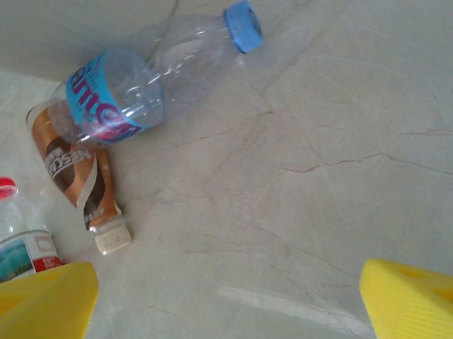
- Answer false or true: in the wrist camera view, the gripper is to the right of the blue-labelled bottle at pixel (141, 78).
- True.
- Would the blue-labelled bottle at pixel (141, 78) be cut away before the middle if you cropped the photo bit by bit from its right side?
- No.
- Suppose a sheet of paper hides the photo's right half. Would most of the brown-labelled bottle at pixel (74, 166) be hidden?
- No.
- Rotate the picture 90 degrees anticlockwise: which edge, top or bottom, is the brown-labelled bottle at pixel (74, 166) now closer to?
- Bottom.
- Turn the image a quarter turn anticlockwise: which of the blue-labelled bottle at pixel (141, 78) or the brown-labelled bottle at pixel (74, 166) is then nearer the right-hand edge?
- The brown-labelled bottle.
